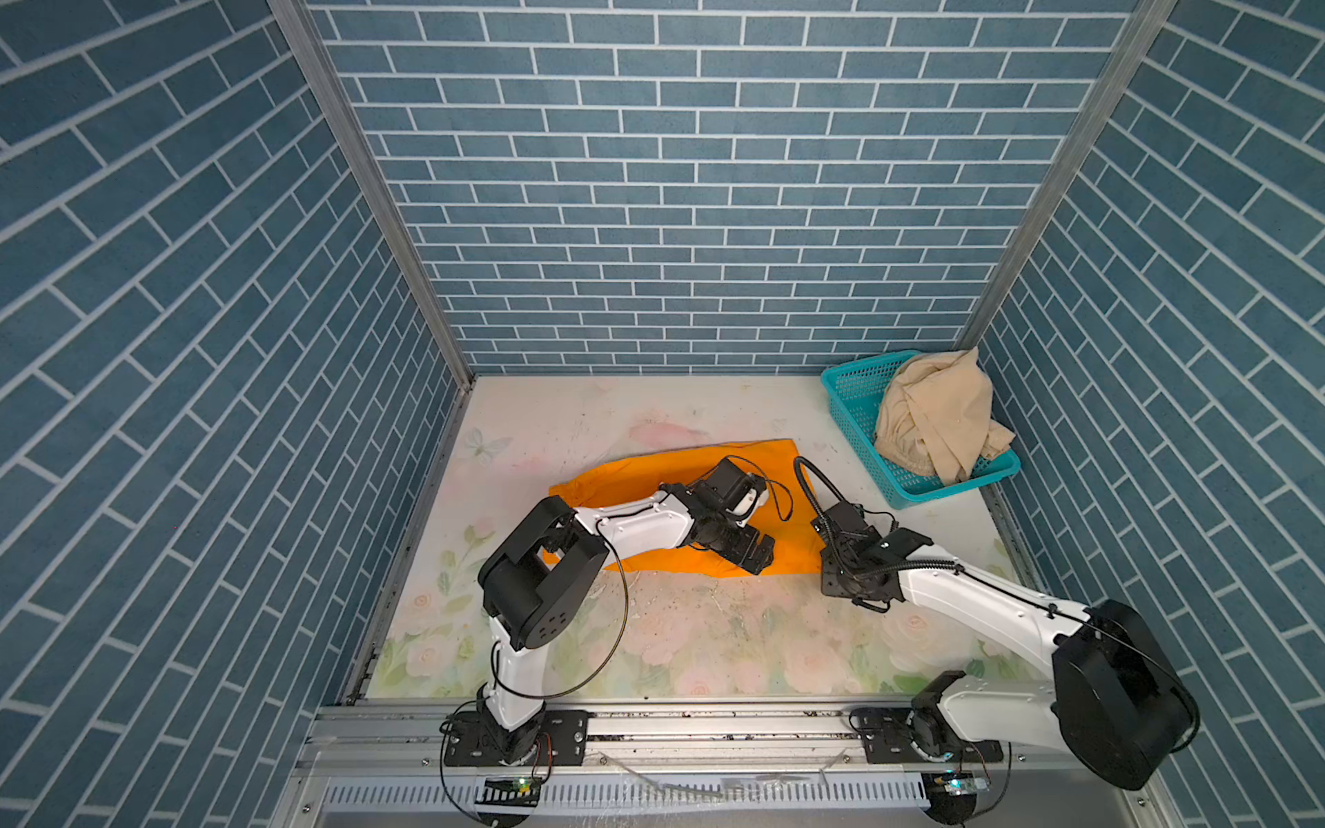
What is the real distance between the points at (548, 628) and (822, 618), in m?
0.54
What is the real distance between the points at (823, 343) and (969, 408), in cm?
36.0
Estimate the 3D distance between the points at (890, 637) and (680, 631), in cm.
35.3
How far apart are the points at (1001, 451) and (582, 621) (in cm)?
83.3
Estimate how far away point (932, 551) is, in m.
0.60
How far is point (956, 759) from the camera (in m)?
0.73
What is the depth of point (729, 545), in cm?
81.5
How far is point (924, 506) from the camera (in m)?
1.01
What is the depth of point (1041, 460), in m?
0.96
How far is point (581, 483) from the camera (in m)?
0.99
